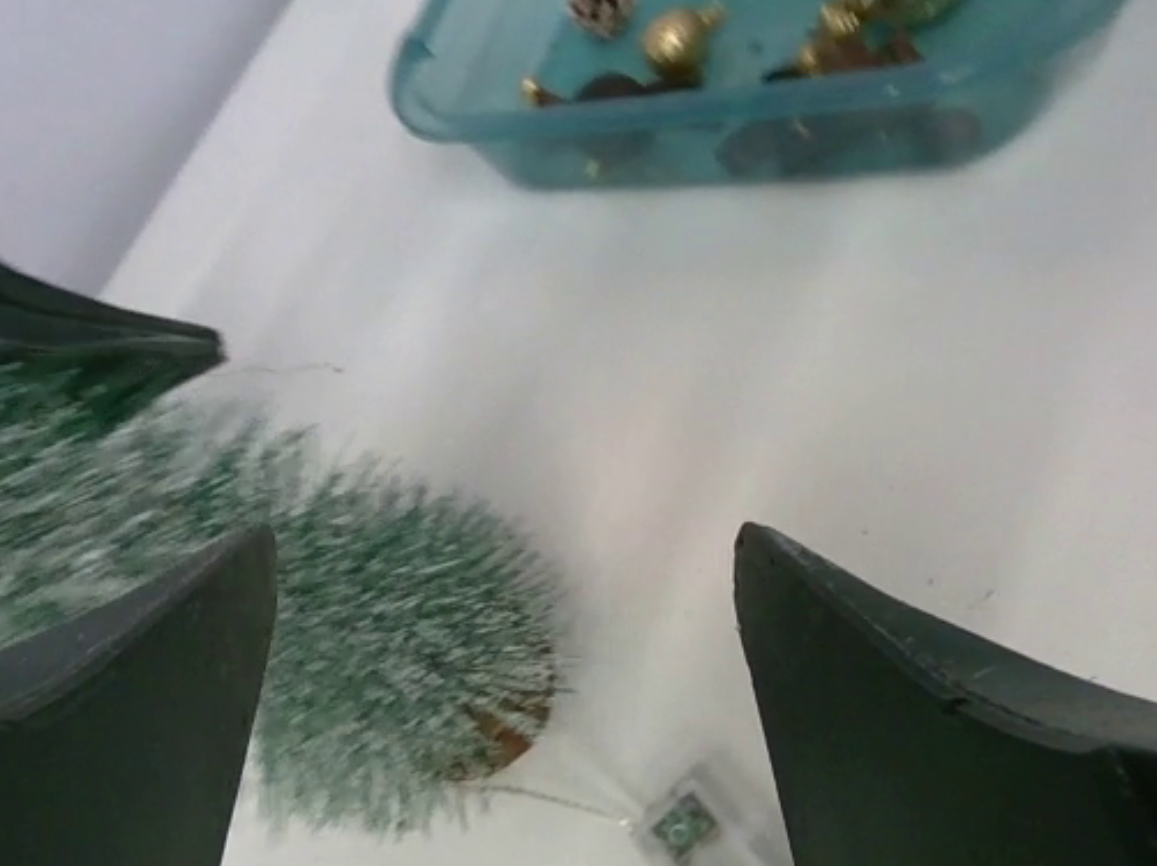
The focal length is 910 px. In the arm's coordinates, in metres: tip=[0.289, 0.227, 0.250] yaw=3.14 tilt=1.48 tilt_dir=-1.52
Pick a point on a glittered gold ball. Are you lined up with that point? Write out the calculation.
Glittered gold ball: pixel (675, 40)
Going straight down, the gripper lands at: (829, 805)
Error right in the picture ≈ 0.003 m
Error up in the picture ≈ 0.398 m
Picture right, in the arm's axes = (cos(yaw), sin(yaw)) = (cos(3.14), sin(3.14)) = (-1.000, 0.002)
Picture up, in the arm's axes = (-sin(yaw), cos(yaw)) = (-0.002, -1.000)
Move = error right × picture right + error up × picture up = 0.003 × (-1.000, 0.002) + 0.398 × (-0.002, -1.000) = (-0.004, -0.398) m
Target = tip + move = (0.289, 0.227) + (-0.004, -0.398) = (0.285, -0.171) m
Length of the move = √((-0.004)² + (-0.398)²) = 0.398 m
Lined up (within 0.02 m)? 0.398 ≥ 0.02, so no
